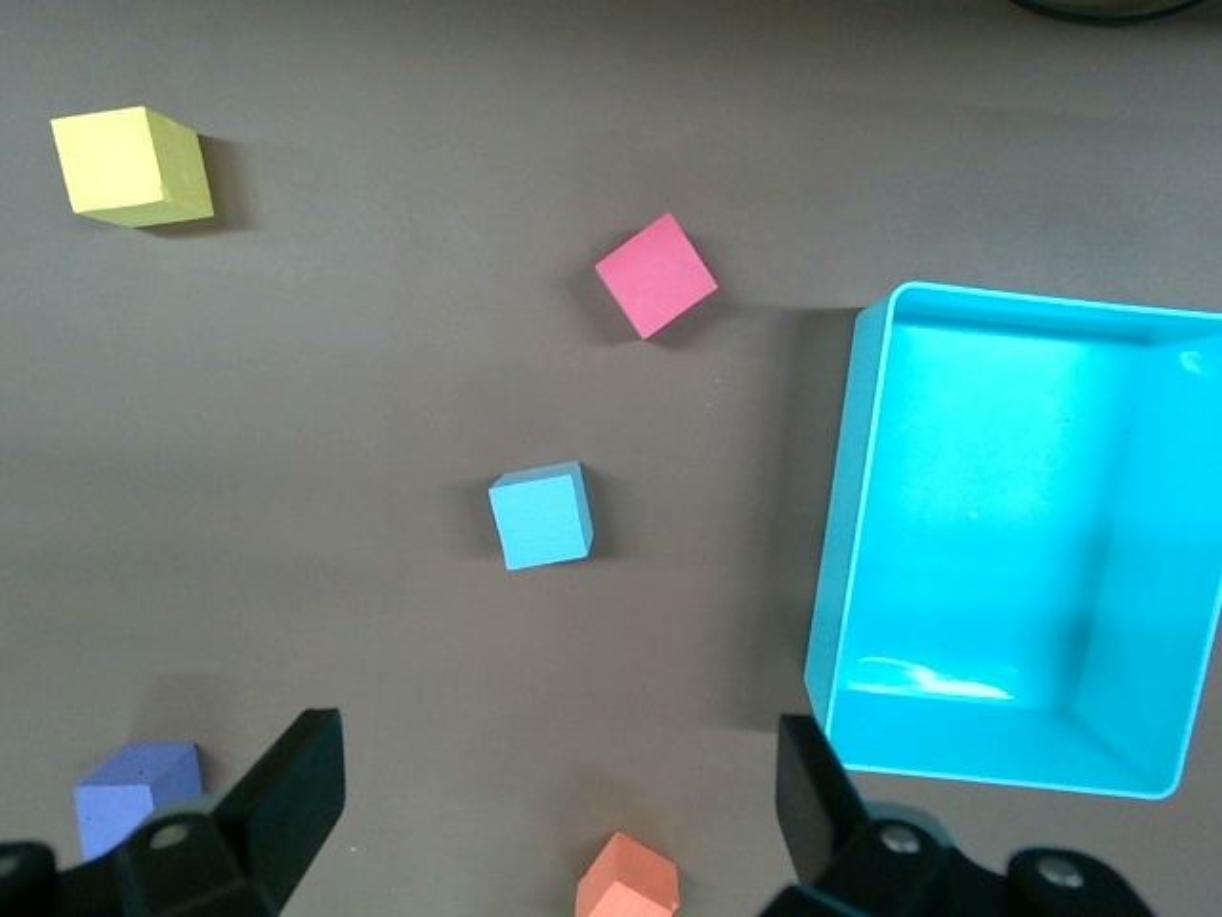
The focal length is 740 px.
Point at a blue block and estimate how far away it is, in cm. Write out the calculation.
Location: (541, 507)
Edges: (497, 525), (587, 507)
Size in the image = √((587 - 497)² + (525 - 507)²) = 92 px
Physical size ≈ 6.3 cm
Depth = focal length × physical size / size in the image = 740 × 6.3 / 92 = 50.7 cm
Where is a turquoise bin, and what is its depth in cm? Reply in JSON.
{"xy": [1020, 574], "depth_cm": 57.3}
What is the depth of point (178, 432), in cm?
57.1
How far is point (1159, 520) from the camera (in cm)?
52.4
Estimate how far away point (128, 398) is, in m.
0.568
